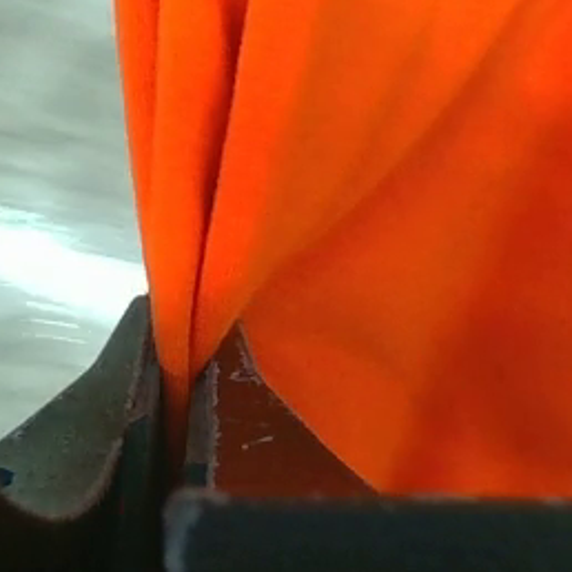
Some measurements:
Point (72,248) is 0 mm above the tabletop.
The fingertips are 81 mm off the tabletop.
